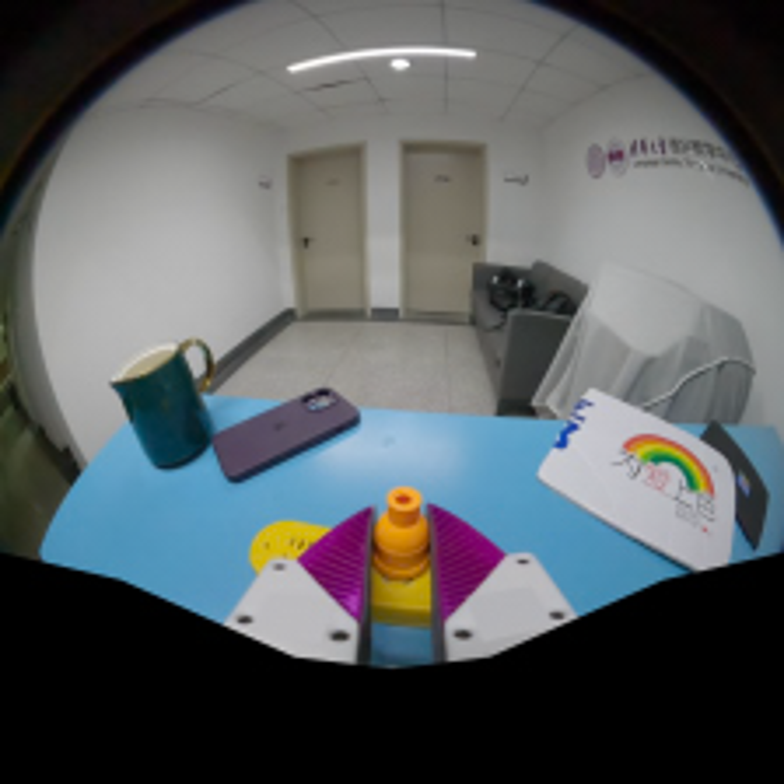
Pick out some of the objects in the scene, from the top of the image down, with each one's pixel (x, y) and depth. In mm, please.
- beige door: [442, 187], 2709 mm
- beige door: [327, 190], 2865 mm
- black bag: [505, 288], 2244 mm
- black bag: [558, 302], 1745 mm
- gray sofa: [519, 348], 1459 mm
- teal ceramic mug: [162, 404], 239 mm
- purple smartphone: [243, 449], 287 mm

